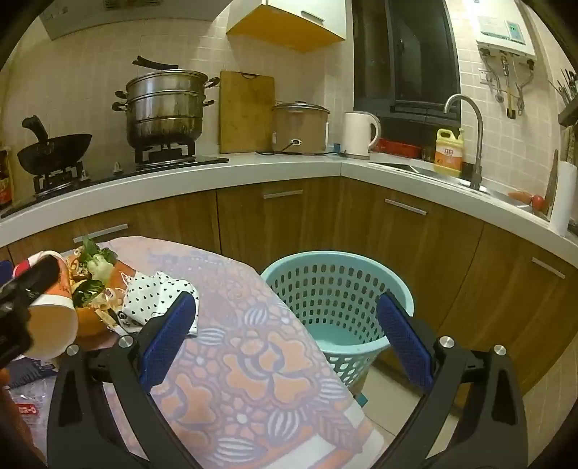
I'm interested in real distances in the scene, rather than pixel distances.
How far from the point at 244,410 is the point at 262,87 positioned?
1.26 metres

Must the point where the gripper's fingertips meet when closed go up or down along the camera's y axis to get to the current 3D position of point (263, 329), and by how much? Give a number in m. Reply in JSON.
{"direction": "down", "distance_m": 0.060}

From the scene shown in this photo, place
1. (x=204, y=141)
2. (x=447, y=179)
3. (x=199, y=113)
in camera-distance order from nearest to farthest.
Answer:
(x=199, y=113) → (x=447, y=179) → (x=204, y=141)

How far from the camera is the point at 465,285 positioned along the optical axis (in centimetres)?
46.8

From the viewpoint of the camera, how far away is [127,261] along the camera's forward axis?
283mm

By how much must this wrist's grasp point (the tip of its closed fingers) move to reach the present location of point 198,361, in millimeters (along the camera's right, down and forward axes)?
(-83, 78, 37)

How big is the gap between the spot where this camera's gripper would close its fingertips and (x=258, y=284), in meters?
0.15

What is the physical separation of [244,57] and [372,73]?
0.82 m

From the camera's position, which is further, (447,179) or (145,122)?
(447,179)

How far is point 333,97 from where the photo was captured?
1.10m

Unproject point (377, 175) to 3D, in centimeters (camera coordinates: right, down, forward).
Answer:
(27.6, -18.5, 63.5)

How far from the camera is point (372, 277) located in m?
0.43

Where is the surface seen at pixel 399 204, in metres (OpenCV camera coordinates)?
(0.330, -0.090, 0.599)

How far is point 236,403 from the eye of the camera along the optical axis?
5.31 inches

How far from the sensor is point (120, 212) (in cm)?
37.3

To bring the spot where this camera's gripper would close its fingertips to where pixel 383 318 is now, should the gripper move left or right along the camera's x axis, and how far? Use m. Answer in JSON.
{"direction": "right", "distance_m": 0.045}

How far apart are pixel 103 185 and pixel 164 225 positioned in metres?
0.18

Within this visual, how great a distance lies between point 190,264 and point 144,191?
0.23 metres

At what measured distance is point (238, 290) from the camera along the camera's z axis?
263mm

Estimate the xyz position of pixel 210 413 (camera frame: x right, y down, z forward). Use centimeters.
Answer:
(-6.0, 13.8, 12.2)

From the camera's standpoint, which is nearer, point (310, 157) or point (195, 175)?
point (195, 175)

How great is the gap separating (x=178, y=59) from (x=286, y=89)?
636 mm

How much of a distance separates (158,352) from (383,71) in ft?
5.15

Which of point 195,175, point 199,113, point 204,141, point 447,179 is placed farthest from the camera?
point 204,141

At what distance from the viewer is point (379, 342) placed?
0.25m

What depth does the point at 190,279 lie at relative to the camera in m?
0.27
